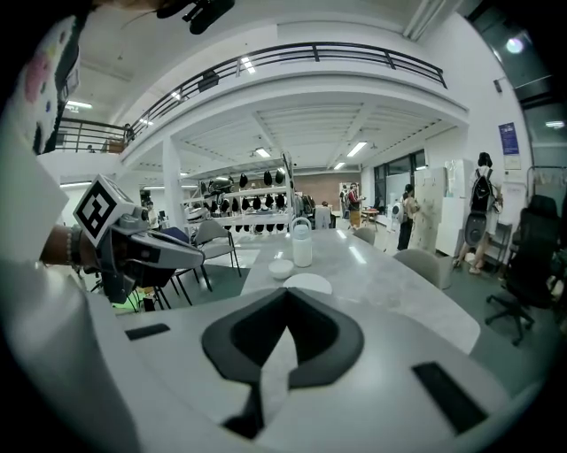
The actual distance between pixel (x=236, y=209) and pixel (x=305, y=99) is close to 6.9 feet.
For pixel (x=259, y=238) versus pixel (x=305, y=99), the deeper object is pixel (x=259, y=238).
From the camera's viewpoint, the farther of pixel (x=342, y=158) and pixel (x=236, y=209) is pixel (x=342, y=158).
